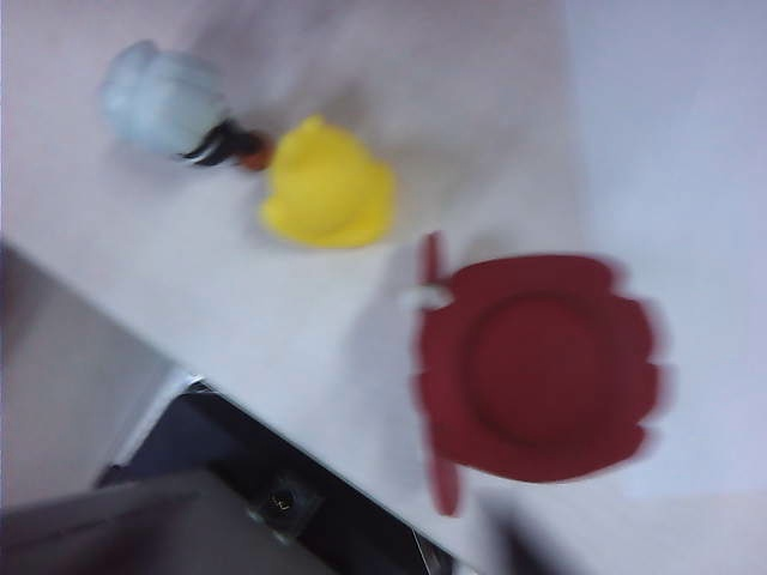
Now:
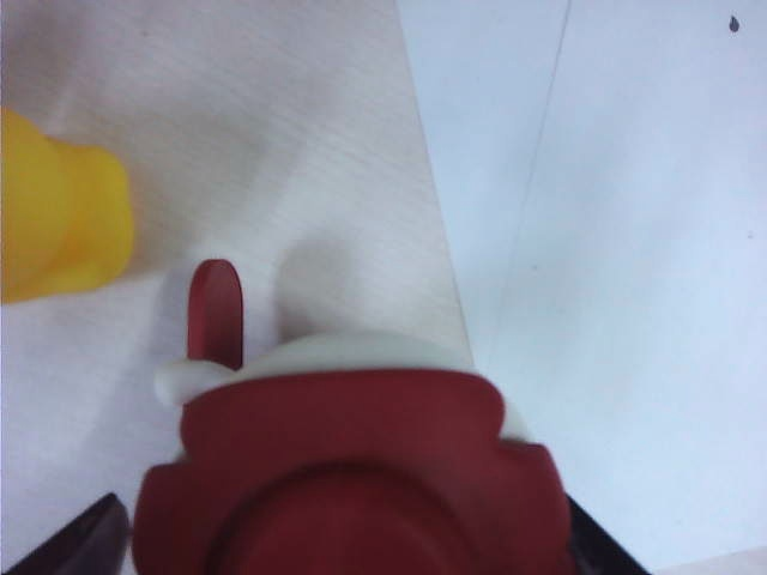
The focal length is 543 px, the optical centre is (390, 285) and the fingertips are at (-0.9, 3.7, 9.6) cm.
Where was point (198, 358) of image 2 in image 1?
[424, 283]
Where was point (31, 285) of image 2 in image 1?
[328, 236]
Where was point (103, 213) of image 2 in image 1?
[380, 197]
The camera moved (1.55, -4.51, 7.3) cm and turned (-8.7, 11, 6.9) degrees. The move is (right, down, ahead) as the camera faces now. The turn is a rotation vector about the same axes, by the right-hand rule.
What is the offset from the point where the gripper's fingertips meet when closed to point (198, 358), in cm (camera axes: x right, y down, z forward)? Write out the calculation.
In image 1: (424, 283)
Lens distortion: small
Corrected for the turn = (424, 283) rotated by (8.7, -11, -6.9) degrees = (314, 202)
Parallax in y = 202 - 358 = -156 px
Pixels from centre = 202 - 285 = -83 px
Depth = (focal length · move down - pixels from centre · move ahead) / parallax = (543 · (-4.51) - (-83) · 7.3) / (-156) = (-2448.93 - (-605.9)) / (-156) = -1843.03 / (-156) = 11.8 cm
Right of the camera = (x - centre x) · depth / focal length = (198 - 390) · 11.8 / 543 = -4.2 cm
Down from the camera = (y - centre y) · depth / focal length = (358 - 285) · 11.8 / 543 = 1.6 cm
From the fingertips = (right, down, depth) - fingertips = (-4.2, 1.6, 11.8) - (-0.9, 3.7, 9.6) = (-3.3, -2.1, 2.2) cm
Would the fingertips close on that exact spot? no
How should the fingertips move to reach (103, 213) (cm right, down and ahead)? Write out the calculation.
In image 1: (380, 197)
Lens distortion: small
Corrected for the turn = (380, 197) rotated by (8.7, -11, -6.9) degrees = (255, 115)
Parallax in x = 255 - 103 = 152 px
Pixels from centre = 255 - 390 = -135 px
Depth = (focal length · move right - pixels from centre · move ahead) / parallax = (543 · 1.55 - (-135) · 7.3) / 152 = (841.65 - (-985.5)) / 152 = 1827.15 / 152 = 12.0 cm
Right of the camera = (x - centre x) · depth / focal length = (103 - 390) · 12.0 / 543 = -6.3 cm
Down from the camera = (y - centre y) · depth / focal length = (213 - 285) · 12.0 / 543 = -1.6 cm
From the fingertips = (right, down, depth) - fingertips = (-6.3, -1.6, 12.0) - (-0.9, 3.7, 9.6) = (-5.4, -5.3, 2.4) cm
Would the fingertips close on that exact spot? no
